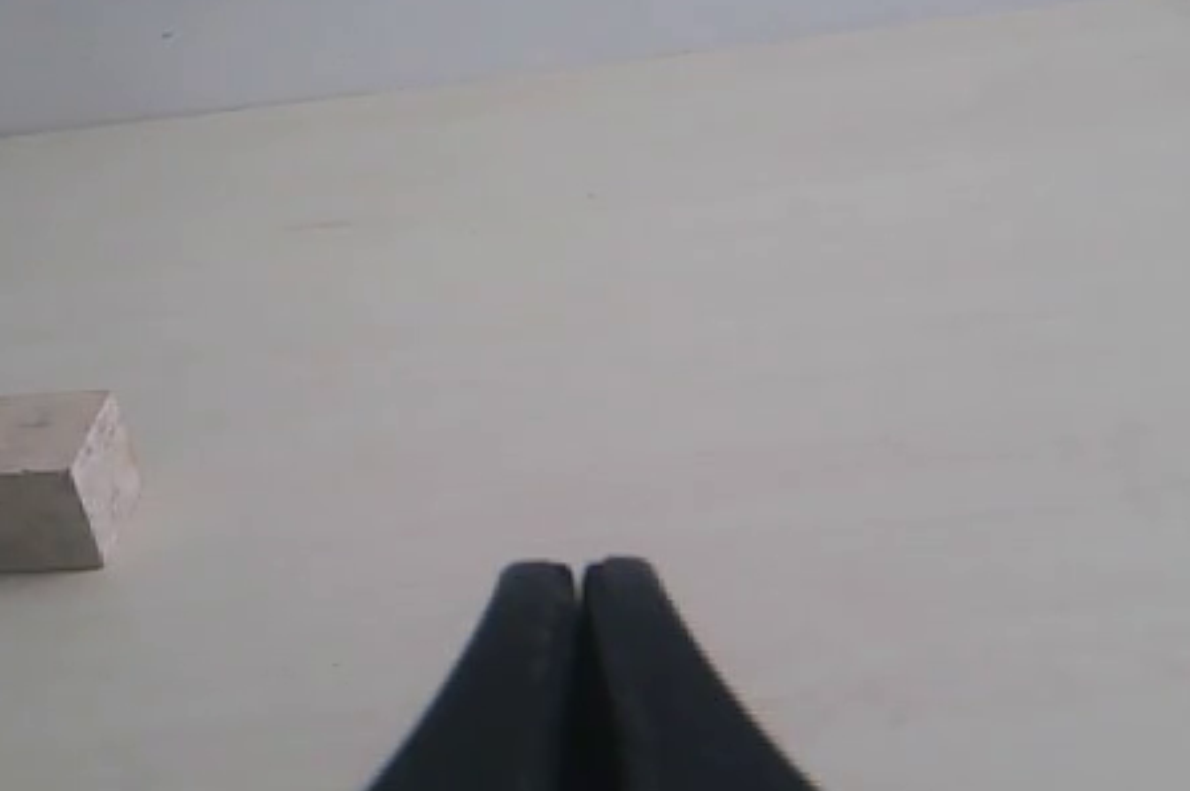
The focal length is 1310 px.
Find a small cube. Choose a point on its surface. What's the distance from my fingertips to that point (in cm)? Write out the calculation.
Where the fingertips would meet: at (579, 661), depth ≈ 12.0 cm
Small cube: at (38, 484), depth ≈ 37.6 cm
Ahead = object depth - fingertip depth = 37.6 - 12.0 = 25.6 cm
Right of the fingertips ≈ -15.1 cm
Down from the fingertips ≈ 2.1 cm
Straight-line distance = √(ahead² + right² + down²) = √(25.6² + (-15.1)² + 2.1²) = 29.8 cm
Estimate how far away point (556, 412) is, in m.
0.44
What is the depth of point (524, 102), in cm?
65.1
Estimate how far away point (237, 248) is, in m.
0.55
